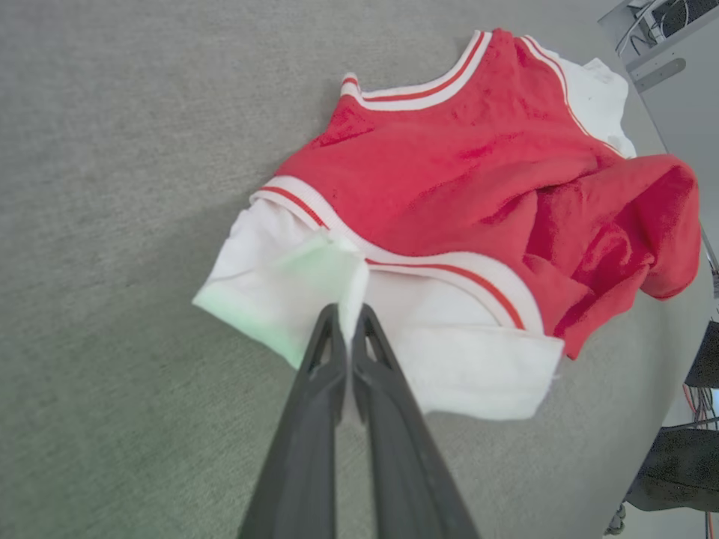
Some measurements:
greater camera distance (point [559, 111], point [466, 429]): point [559, 111]
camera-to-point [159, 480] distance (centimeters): 13
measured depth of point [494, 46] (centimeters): 30
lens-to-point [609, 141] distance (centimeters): 36
